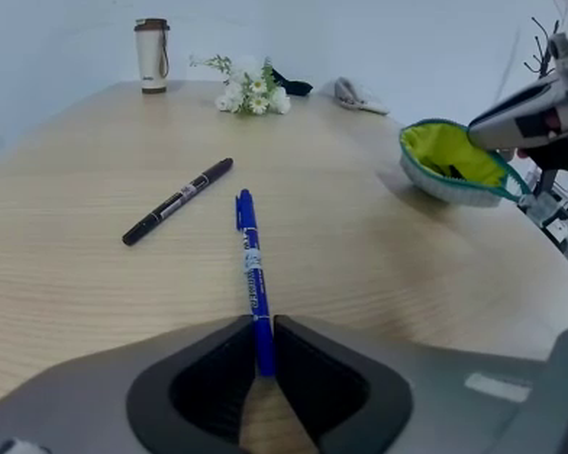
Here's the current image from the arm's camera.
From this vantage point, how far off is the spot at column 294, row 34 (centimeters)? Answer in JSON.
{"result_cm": 63.9}
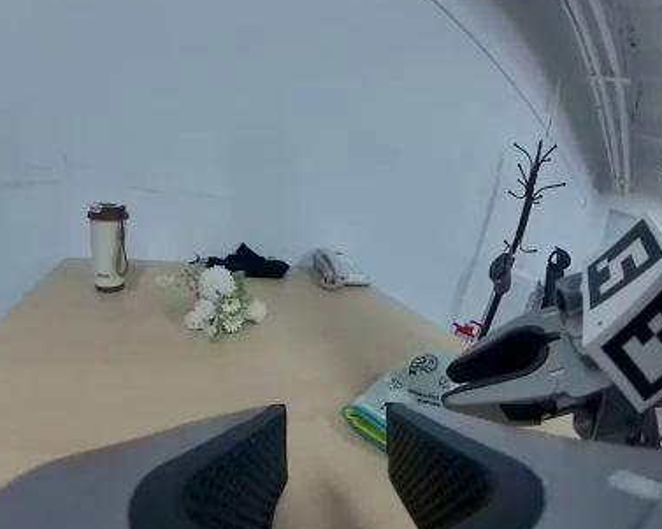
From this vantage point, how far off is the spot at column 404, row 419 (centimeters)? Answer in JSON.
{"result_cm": 8.0}
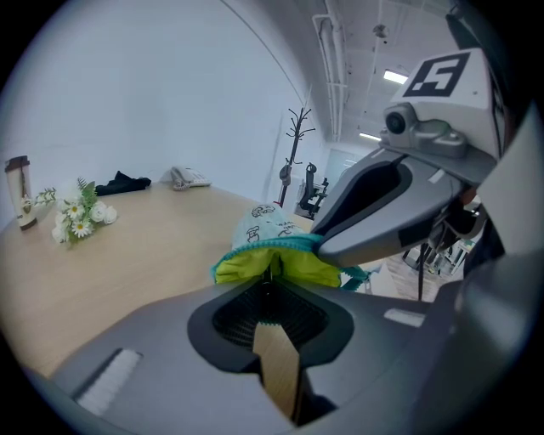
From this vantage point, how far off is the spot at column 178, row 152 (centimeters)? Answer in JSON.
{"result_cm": 60.6}
